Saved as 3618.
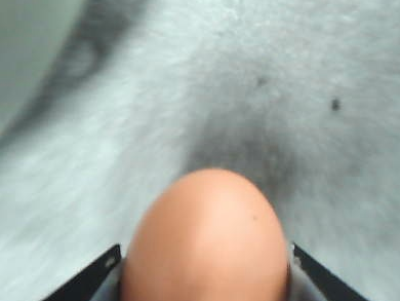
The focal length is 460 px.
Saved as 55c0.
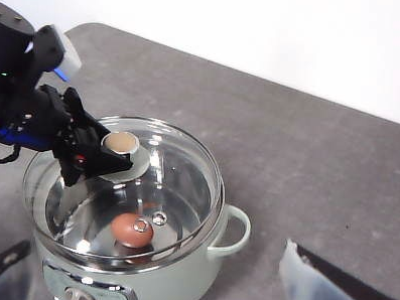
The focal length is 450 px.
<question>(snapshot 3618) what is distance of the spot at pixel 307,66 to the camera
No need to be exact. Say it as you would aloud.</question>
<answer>Fifteen centimetres</answer>
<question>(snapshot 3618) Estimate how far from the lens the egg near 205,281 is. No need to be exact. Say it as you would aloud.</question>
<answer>Ten centimetres</answer>
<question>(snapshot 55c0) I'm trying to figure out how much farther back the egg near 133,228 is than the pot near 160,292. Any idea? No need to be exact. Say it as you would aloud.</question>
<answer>Eight centimetres</answer>
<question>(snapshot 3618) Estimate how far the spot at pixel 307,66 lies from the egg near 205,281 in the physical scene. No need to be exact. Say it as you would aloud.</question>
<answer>Eight centimetres</answer>
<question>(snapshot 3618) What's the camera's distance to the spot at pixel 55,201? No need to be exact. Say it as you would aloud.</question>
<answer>Sixteen centimetres</answer>
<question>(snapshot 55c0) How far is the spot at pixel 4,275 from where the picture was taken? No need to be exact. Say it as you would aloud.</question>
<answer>Ten centimetres</answer>
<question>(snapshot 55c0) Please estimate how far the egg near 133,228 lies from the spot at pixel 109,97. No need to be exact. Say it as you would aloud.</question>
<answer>Forty-one centimetres</answer>
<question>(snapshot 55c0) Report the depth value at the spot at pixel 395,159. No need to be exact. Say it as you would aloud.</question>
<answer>Eighty centimetres</answer>
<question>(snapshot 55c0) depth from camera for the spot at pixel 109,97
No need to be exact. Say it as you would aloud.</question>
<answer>Ninety centimetres</answer>
